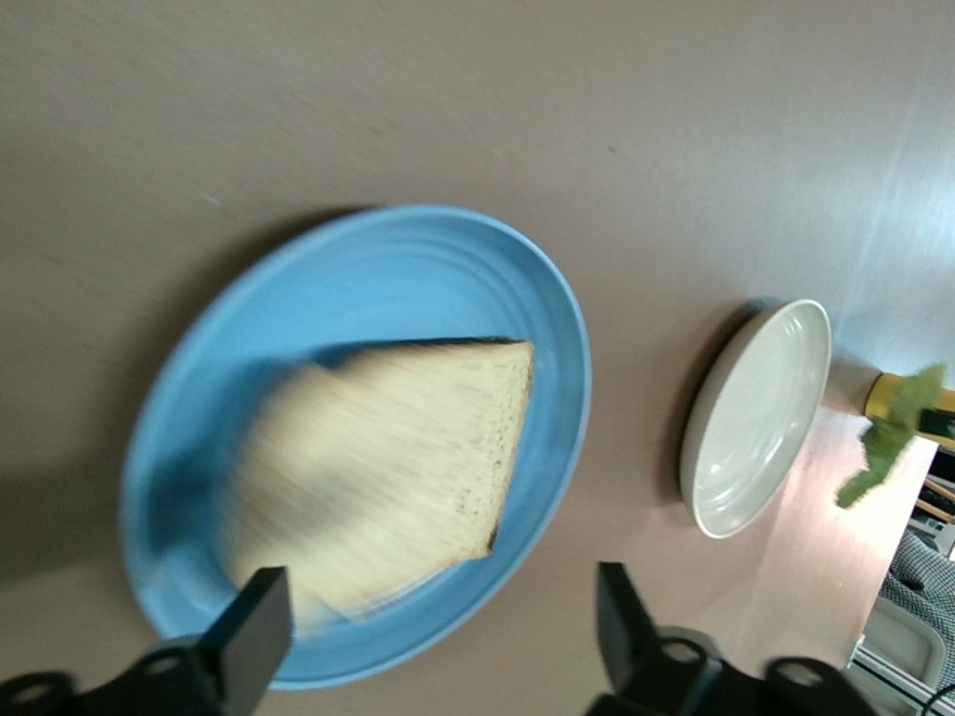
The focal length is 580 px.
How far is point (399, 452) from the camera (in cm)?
21.5
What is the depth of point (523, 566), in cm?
34.5
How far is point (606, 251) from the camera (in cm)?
30.2
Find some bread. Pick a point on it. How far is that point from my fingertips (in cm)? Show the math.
Where the fingertips would meet: pixel (445, 583), depth ≈ 16.4 cm
Bread: pixel (388, 472), depth ≈ 21.5 cm
Forward = object depth - fingertip depth = 21.5 - 16.4 = 5.1 cm
Right of the fingertips ≈ -2.4 cm
Down from the fingertips ≈ -2.2 cm
Total distance = √(forward² + right² + down²) = √(5.1² + (-2.4)² + (-2.2)²) = 6.1 cm
